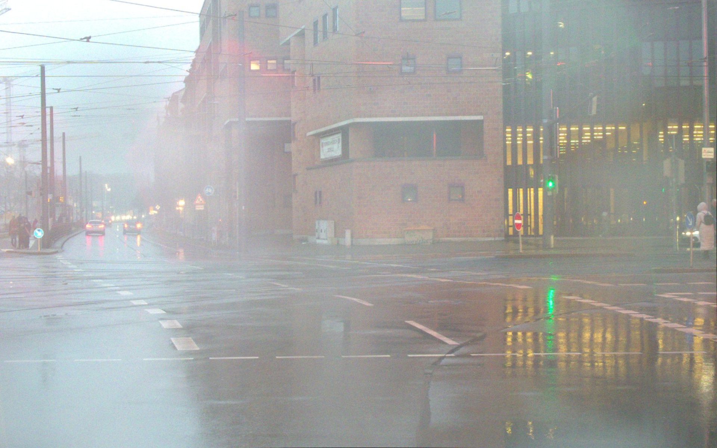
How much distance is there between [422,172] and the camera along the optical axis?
6621cm

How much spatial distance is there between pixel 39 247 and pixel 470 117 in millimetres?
22951

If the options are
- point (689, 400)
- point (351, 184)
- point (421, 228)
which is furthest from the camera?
point (351, 184)

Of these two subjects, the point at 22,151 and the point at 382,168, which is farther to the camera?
the point at 382,168

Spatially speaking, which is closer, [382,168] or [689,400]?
[689,400]

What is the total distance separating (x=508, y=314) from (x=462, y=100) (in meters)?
11.2

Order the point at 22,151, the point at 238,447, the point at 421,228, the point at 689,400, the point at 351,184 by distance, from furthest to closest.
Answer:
the point at 351,184 → the point at 421,228 → the point at 22,151 → the point at 689,400 → the point at 238,447

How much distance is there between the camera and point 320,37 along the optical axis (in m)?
76.8

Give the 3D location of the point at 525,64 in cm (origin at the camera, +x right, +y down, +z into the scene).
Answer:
(874, -795, 6606)

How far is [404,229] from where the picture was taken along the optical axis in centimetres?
6626

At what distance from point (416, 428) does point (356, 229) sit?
190ft

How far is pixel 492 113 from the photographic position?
65907mm

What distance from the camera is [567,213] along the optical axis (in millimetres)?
64884

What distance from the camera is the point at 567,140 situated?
189ft

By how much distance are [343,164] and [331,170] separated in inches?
137

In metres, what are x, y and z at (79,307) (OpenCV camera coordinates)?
(-12.31, 3.90, 56.97)

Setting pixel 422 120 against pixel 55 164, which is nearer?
pixel 55 164

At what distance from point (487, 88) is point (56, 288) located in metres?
24.1

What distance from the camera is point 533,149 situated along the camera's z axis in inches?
2601

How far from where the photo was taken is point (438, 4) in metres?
66.0

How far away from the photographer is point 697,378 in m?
41.5

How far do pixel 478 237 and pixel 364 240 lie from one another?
591cm

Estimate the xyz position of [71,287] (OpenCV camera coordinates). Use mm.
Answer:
(-12660, 2986, 56845)
